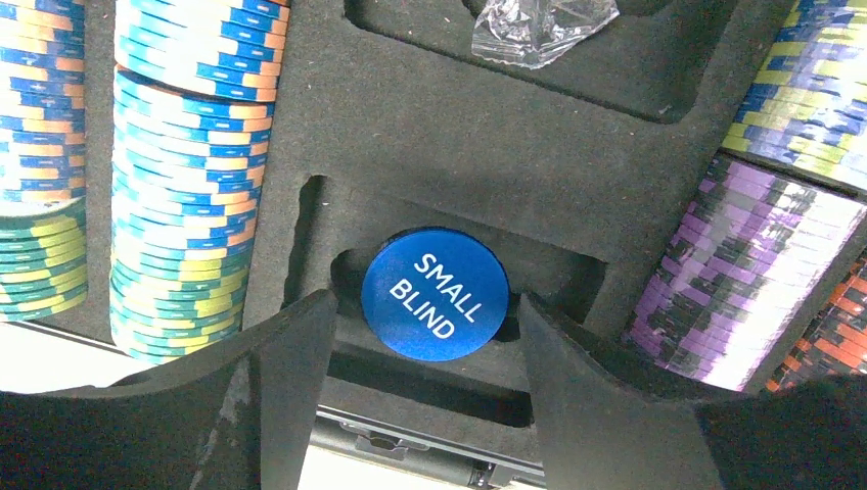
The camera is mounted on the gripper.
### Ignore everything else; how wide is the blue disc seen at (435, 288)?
Approx. 4.9 centimeters

